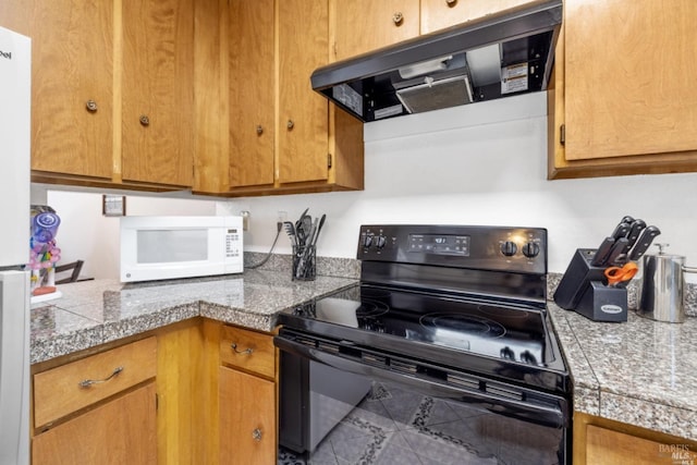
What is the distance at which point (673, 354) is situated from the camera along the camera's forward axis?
67 cm

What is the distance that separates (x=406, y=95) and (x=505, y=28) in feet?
1.45

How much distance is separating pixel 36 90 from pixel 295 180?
0.92 m

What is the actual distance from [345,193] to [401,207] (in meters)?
0.32

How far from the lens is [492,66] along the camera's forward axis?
1.06 meters

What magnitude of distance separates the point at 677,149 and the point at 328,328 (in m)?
1.02

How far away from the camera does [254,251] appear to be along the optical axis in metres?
1.92

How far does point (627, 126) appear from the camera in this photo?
82 cm

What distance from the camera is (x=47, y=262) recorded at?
3.68 ft

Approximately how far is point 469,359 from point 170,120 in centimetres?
156

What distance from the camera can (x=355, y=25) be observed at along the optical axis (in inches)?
47.8

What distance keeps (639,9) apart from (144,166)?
1.77m

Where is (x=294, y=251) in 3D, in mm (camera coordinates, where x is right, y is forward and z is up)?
(-270, 1517, -93)

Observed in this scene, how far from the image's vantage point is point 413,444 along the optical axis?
0.73 m

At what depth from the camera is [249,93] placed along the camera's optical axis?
4.99ft

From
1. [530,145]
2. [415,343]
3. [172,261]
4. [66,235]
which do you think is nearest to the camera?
[415,343]

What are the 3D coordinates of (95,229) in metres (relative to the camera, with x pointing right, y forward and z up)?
(-2.87, 3.43, 0.04)

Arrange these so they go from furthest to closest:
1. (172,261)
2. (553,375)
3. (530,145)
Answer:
(172,261)
(530,145)
(553,375)

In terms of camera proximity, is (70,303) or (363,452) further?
(70,303)

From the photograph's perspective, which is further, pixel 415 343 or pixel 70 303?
pixel 70 303

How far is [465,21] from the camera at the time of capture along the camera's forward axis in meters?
1.02

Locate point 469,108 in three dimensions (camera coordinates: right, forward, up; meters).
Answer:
(0.52, 1.30, 0.53)
